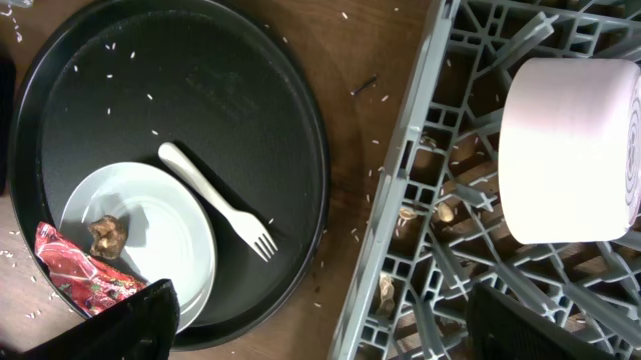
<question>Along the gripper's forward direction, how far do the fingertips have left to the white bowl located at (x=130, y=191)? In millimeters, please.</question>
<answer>237 mm.</answer>
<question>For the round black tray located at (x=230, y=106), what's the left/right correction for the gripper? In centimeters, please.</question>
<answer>Left by 8.7 cm.</answer>
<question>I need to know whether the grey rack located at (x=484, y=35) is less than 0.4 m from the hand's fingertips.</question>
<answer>Yes.</answer>
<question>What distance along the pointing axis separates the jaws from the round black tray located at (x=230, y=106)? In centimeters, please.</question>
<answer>24.9 cm.</answer>
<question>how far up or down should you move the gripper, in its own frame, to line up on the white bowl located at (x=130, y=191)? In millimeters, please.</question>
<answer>Down by 85 mm.</answer>
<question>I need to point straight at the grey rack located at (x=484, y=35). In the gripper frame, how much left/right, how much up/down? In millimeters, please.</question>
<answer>Right by 132 mm, up by 69 mm.</answer>
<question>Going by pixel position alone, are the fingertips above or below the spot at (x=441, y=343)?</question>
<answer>Above.</answer>
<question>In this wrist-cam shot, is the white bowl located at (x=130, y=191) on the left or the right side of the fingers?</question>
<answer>Left.</answer>
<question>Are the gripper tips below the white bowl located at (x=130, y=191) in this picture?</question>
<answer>Yes.</answer>
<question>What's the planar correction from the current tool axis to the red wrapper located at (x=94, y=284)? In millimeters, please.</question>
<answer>Left by 242 mm, down by 176 mm.</answer>
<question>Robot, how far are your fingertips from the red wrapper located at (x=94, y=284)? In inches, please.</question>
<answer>14.1 in.</answer>
